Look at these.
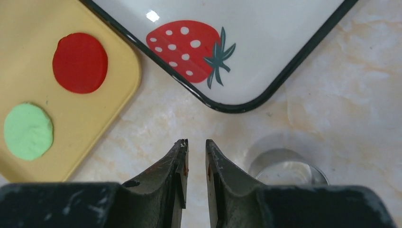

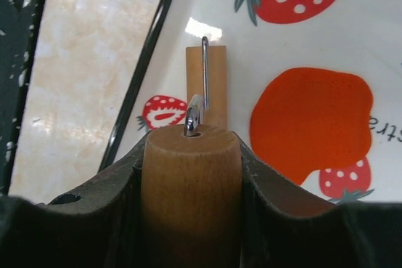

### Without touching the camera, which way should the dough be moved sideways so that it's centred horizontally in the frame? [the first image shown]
Right.

